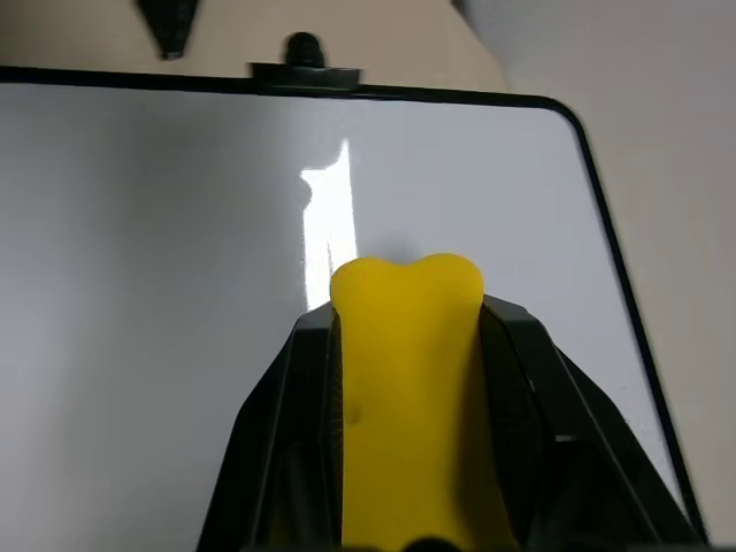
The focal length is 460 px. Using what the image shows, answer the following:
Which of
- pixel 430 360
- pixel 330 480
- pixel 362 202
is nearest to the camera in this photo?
pixel 330 480

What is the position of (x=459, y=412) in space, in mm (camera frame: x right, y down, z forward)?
(18, 25, 84)

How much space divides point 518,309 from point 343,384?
1.45 inches

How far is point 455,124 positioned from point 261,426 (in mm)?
105

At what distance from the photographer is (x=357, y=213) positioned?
121 mm

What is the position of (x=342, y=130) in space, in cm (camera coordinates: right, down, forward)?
(-0.6, -4.1, 12.7)

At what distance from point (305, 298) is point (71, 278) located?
0.175ft

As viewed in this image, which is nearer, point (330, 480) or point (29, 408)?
point (330, 480)

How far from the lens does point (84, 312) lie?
10.1 centimetres

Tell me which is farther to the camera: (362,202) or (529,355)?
(362,202)

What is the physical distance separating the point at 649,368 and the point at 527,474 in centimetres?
7.5

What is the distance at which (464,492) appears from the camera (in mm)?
78

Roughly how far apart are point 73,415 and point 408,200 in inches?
3.69

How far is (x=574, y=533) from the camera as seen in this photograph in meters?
0.064

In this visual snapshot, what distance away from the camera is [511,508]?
0.072 meters

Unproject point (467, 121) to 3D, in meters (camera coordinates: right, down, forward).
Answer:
(0.031, -0.046, 0.135)

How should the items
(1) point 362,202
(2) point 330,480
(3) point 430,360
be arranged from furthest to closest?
(1) point 362,202
(3) point 430,360
(2) point 330,480

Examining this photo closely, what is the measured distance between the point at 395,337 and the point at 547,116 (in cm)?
10.0

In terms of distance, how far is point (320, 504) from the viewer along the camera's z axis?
0.063m

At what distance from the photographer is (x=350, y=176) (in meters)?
0.123

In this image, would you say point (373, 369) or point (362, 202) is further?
point (362, 202)

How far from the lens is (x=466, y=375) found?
86 mm

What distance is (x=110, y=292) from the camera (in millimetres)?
104
